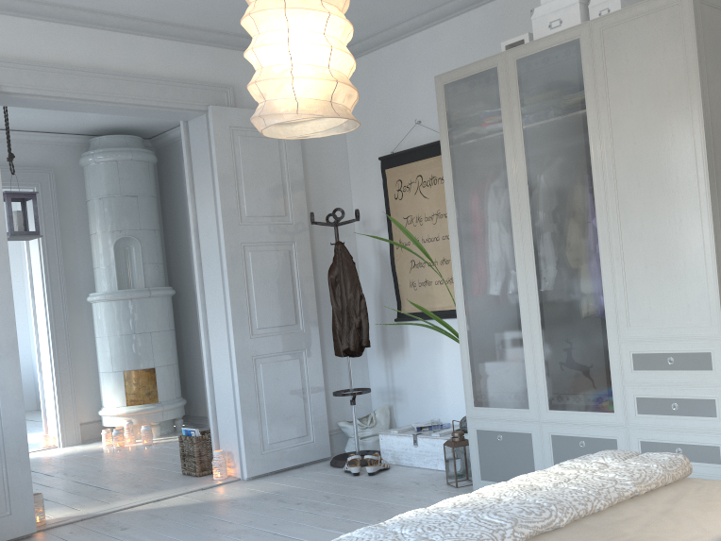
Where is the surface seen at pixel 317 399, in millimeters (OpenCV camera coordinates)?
(-287, 868, 5610)

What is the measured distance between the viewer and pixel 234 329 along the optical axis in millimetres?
5249

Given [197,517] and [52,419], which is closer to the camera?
[197,517]

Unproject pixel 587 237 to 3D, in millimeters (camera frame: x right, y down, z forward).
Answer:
(1694, -247, 6177)

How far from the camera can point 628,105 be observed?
352 cm

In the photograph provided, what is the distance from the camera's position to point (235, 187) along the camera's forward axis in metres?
5.35

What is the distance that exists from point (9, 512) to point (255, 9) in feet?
10.1

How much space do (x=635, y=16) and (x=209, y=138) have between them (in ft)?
9.30

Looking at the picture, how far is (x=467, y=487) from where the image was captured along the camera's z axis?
443 centimetres

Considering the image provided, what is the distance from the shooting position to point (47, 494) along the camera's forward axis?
5.49 metres

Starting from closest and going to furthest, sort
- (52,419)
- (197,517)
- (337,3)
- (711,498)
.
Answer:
(711,498) → (337,3) → (197,517) → (52,419)

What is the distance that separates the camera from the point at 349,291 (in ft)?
17.7

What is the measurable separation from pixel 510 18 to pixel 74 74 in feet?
8.18

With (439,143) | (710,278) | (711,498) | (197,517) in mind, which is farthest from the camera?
(439,143)

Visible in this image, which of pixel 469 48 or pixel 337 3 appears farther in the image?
pixel 469 48

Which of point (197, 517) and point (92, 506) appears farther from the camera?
point (92, 506)

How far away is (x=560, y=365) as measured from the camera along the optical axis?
6.10m

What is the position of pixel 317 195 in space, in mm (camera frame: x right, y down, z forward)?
(-296, -517, 5876)

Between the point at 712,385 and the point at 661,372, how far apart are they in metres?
0.23

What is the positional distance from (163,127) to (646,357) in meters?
5.62

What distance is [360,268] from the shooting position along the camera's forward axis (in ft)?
19.8

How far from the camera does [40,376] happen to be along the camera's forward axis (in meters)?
7.80

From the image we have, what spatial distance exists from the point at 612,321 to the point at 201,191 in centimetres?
290
